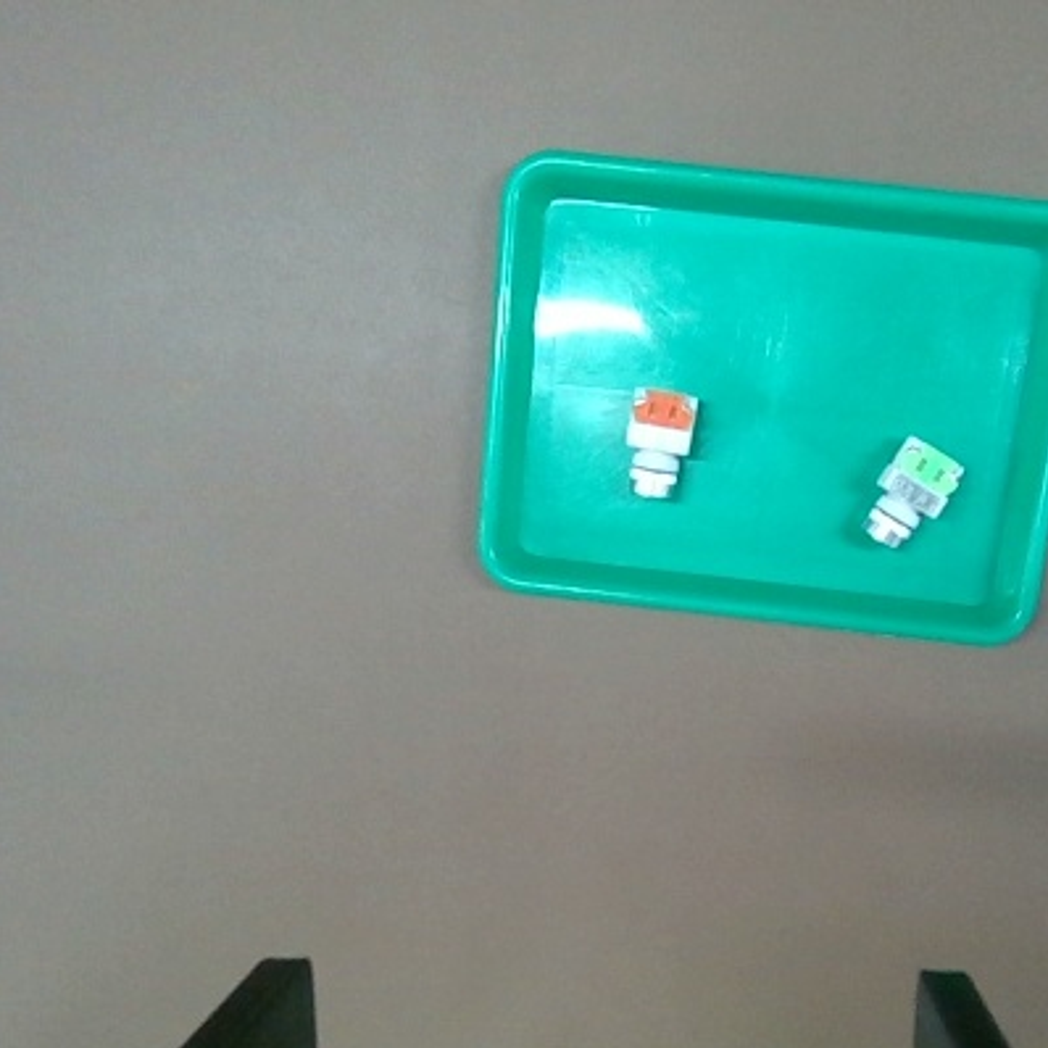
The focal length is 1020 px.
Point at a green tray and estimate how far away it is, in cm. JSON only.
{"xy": [838, 317], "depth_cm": 60.4}
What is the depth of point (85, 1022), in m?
0.72
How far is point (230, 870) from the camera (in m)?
0.69
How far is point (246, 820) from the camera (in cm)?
68.6
